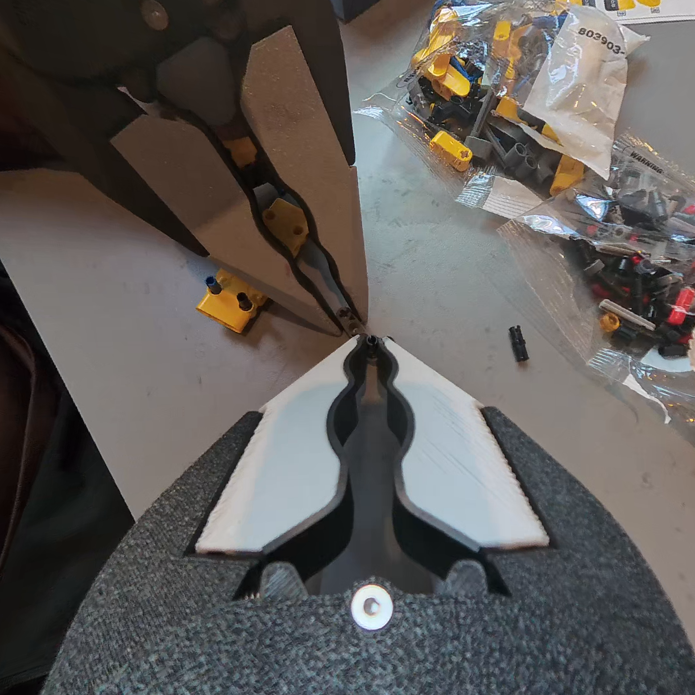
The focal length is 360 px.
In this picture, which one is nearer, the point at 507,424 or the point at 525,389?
the point at 507,424

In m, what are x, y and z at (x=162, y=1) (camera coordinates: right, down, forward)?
(-0.047, -0.089, 0.107)

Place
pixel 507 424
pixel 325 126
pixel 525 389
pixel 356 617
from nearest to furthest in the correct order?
pixel 356 617
pixel 507 424
pixel 325 126
pixel 525 389

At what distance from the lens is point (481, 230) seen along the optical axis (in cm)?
18.3

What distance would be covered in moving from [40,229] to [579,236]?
29.5 cm

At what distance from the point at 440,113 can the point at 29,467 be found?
1.109 ft

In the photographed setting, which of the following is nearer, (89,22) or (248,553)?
(248,553)

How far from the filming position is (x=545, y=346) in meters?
0.155

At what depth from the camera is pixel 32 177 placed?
252 millimetres

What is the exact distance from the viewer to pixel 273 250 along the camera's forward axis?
0.141m

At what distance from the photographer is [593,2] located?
0.745ft

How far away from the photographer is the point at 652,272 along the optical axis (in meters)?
0.151

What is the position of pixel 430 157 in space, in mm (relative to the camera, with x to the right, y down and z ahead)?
(48, -103, 205)

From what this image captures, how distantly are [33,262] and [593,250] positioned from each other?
0.298 m

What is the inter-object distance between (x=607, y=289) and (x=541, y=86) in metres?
0.098

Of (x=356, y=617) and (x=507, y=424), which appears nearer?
(x=356, y=617)

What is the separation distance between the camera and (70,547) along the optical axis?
229 millimetres

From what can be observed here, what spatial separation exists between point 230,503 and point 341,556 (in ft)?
0.294

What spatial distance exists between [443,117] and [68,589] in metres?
0.346

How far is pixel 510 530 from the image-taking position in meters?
0.061

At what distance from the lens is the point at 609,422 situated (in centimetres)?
13.9

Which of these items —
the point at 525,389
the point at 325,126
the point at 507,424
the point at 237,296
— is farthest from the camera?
the point at 237,296

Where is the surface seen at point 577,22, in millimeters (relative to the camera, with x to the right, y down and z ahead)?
(115, -158, 182)
